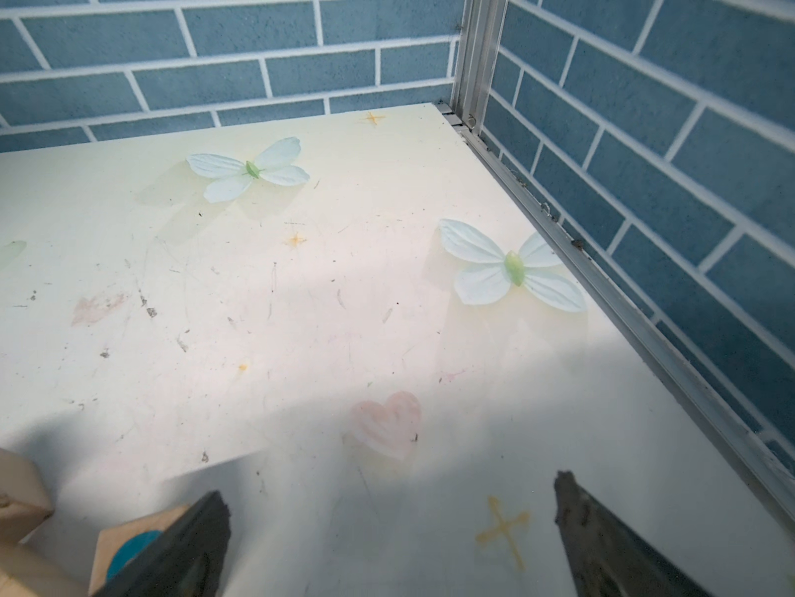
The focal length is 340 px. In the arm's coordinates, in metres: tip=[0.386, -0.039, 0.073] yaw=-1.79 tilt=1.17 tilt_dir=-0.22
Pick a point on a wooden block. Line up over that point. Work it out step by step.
Wooden block: pixel (9, 506)
Spot straight below the gripper: (382, 535)
Error right in the image ≈ -0.144 m
Error up in the image ≈ 0.004 m
Image right, in the arm's axes = (cos(yaw), sin(yaw)) = (cos(-1.79), sin(-1.79)) = (-0.217, -0.976)
Image up, in the arm's axes = (-sin(yaw), cos(yaw)) = (0.976, -0.217)
Move = error right × image right + error up × image up = -0.144 × (-0.217, -0.976) + 0.004 × (0.976, -0.217) = (0.035, 0.140) m
Goal = tip + move = (0.386, -0.039) + (0.035, 0.140) = (0.421, 0.101) m
Distance to move = √(0.035² + 0.140²) = 0.144 m
Lined up to begin with (within 0.02 m)? 0.144 ≥ 0.02, so no
